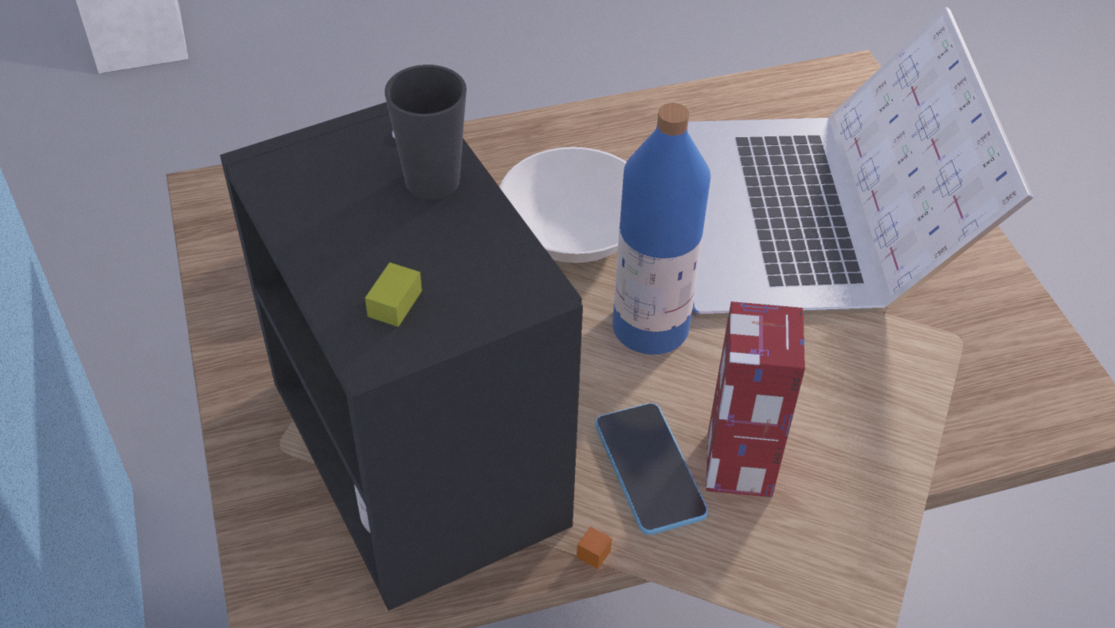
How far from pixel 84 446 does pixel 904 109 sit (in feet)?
3.794

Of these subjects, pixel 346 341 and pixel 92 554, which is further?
pixel 92 554

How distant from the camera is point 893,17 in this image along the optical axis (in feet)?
9.703

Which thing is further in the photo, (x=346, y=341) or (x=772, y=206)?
(x=772, y=206)

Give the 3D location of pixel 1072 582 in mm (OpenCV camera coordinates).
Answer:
(798, 416, 1985)

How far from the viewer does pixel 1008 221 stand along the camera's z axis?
2515 millimetres

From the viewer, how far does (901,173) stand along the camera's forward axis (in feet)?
5.030

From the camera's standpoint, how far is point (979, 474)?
133.6 cm

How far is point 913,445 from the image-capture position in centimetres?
135.9

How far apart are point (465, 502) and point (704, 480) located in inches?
11.41

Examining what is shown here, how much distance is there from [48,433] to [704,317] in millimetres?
781

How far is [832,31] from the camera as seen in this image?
2.919 meters

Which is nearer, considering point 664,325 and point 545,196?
point 664,325

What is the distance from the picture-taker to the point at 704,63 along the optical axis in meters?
2.834

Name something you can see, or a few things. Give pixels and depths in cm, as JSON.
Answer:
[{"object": "box", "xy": [754, 398], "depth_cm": 119.4}, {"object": "block", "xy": [594, 547], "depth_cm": 124.1}]

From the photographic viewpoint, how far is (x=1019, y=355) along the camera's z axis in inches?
56.87

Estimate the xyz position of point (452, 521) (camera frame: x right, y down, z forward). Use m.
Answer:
(-0.095, 0.189, 1.166)

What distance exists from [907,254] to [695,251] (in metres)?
0.293
